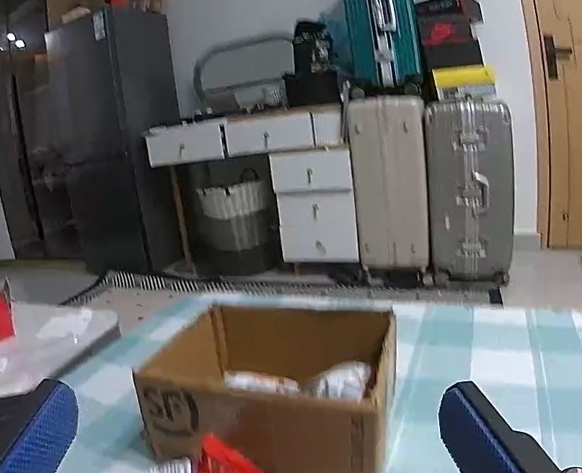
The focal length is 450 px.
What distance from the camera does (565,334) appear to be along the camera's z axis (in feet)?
1.59

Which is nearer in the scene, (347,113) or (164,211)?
(347,113)

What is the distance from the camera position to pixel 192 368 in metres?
0.41

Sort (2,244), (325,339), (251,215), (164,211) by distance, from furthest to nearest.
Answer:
1. (2,244)
2. (164,211)
3. (251,215)
4. (325,339)

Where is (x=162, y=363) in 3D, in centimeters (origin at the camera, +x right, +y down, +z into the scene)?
(-11.2, 11.2, 36.7)

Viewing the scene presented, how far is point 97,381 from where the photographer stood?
1.655ft

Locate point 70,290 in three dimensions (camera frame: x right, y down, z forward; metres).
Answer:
(-1.180, 0.279, 2.155)

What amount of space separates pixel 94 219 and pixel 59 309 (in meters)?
1.38

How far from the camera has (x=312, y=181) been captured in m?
1.83

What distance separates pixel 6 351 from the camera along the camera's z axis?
2.551ft

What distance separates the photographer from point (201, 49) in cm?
224.2

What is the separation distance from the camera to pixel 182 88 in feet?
7.68

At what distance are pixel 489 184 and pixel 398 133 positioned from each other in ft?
1.32

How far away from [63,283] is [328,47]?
1.87 metres

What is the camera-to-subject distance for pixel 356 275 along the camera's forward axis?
1.90 meters

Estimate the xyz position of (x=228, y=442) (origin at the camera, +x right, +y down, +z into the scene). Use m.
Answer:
(-0.045, 0.153, 0.302)

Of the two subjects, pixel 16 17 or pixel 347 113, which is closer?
pixel 347 113

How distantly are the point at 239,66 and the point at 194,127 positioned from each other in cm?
52.5

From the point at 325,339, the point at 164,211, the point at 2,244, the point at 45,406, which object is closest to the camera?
the point at 45,406

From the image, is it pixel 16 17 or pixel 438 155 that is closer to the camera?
pixel 438 155

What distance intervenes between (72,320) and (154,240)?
1.30m

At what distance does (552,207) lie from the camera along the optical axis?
196.7cm

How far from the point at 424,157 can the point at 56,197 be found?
2033mm
